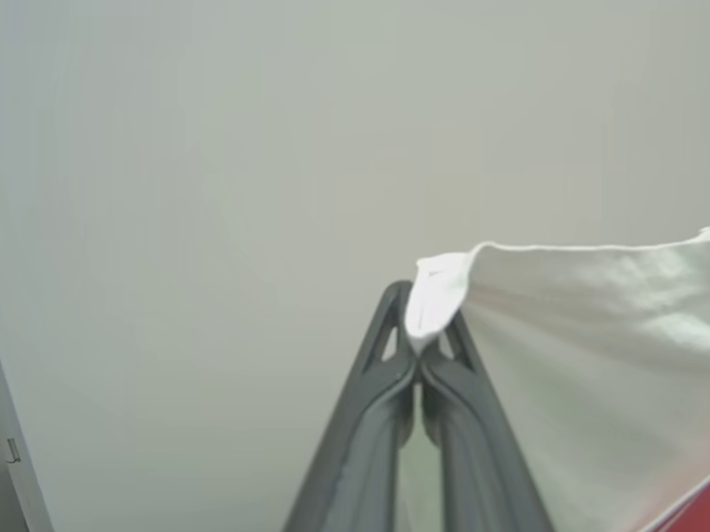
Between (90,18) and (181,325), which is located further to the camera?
(181,325)

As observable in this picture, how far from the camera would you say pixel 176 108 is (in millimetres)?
536

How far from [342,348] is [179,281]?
0.714ft

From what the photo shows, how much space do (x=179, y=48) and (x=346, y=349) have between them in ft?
1.31

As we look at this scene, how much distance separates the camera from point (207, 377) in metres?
0.64

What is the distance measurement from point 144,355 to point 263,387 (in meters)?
0.15

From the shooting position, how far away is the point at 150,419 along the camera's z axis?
64.5 cm

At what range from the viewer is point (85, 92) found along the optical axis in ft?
1.69

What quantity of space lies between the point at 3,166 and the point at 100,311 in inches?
7.15

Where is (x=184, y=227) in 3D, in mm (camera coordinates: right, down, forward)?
(-192, -44, 578)

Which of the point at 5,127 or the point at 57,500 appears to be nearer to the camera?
the point at 5,127

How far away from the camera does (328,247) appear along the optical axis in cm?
61.4

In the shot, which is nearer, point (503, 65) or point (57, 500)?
point (503, 65)

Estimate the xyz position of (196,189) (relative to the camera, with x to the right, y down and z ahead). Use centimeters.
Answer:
(-17.5, -8.6, 56.7)

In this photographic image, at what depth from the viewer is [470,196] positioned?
2.061 ft

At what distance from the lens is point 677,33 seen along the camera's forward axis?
61.2 cm

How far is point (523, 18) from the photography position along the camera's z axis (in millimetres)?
573

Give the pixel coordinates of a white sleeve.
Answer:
(622, 350)
